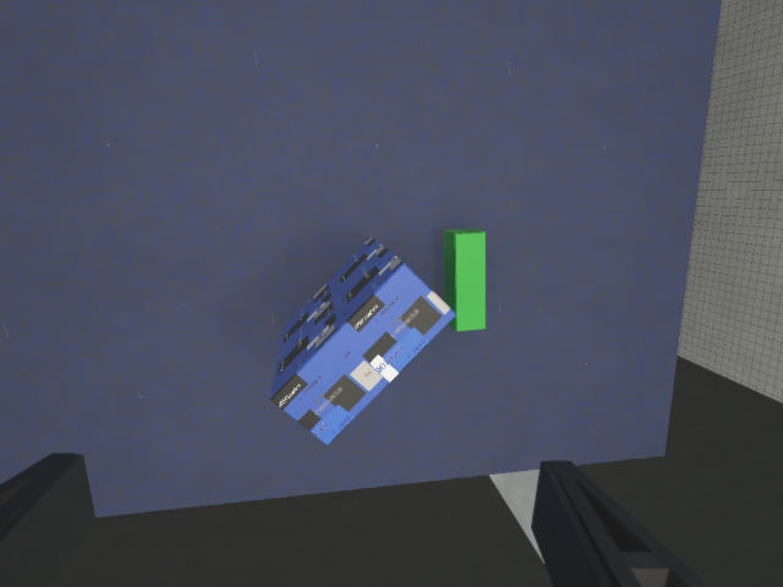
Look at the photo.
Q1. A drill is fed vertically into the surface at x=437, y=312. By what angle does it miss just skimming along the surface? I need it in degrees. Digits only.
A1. 90

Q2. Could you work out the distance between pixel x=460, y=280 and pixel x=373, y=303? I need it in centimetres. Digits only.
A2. 12.1

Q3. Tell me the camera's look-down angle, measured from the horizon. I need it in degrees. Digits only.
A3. 74

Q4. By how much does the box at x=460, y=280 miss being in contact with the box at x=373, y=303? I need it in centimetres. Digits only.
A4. 2.8

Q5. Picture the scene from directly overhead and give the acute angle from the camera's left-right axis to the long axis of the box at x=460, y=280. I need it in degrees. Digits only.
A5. 87

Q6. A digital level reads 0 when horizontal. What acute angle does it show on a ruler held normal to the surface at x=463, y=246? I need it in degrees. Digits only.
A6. 89

